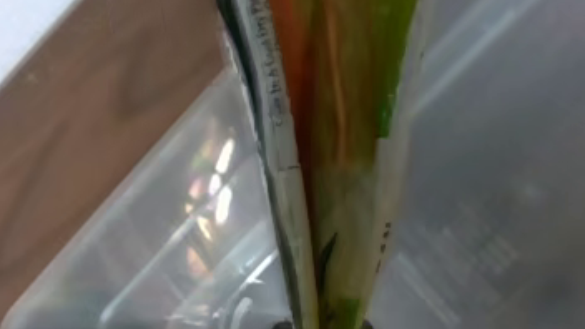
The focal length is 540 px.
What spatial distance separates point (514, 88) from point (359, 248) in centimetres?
16.3

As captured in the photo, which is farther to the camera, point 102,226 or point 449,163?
point 102,226

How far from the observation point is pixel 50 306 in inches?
11.49

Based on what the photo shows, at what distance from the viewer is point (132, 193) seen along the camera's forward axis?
0.951 ft

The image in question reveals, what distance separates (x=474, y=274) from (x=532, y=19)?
0.109m

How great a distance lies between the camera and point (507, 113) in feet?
0.713

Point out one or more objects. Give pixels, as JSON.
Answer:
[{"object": "thin yellow-green-orange wrapper packet", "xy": [328, 92]}]

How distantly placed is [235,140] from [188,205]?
4.0 cm

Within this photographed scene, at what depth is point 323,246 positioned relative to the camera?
0.274 ft

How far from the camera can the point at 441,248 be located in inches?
8.49

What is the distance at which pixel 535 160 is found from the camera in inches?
8.19

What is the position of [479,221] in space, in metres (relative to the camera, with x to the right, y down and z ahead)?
(0.075, 0.023, 0.212)

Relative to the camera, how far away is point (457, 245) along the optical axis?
213mm

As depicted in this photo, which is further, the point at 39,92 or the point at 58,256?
the point at 39,92

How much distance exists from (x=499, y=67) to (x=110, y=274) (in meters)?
0.213

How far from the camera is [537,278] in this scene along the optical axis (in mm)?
197

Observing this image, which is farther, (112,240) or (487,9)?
(112,240)

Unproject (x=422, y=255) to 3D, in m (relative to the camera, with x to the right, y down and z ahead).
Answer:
(0.054, 0.037, 0.218)
